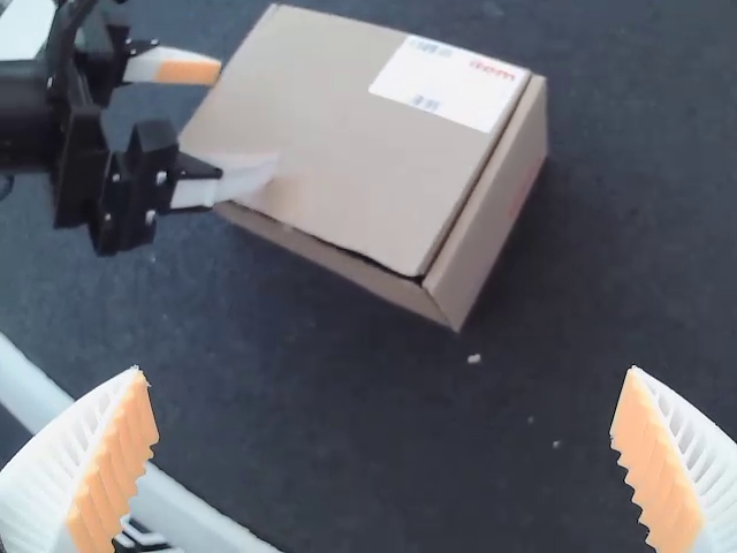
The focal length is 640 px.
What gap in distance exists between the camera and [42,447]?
10.1cm

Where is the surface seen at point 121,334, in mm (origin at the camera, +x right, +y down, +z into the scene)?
(-183, 32, 420)

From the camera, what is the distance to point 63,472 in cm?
9.8

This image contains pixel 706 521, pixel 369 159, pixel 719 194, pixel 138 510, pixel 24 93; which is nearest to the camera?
pixel 706 521

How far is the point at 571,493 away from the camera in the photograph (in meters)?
0.318

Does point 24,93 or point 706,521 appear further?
point 24,93

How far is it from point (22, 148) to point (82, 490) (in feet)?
0.673

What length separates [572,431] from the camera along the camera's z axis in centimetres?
32.8

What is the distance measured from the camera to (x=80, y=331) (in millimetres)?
432

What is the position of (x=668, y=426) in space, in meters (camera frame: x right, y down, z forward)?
(0.057, 0.027, 0.111)

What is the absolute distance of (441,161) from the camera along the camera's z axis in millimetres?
286

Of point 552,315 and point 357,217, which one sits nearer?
point 357,217

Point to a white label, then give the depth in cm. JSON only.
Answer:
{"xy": [449, 81], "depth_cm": 29.9}

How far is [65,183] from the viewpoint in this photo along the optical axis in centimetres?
24.3

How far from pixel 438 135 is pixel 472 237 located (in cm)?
5.2

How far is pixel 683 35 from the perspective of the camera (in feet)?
1.229

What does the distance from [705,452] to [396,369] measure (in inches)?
10.52

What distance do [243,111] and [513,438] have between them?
232 mm
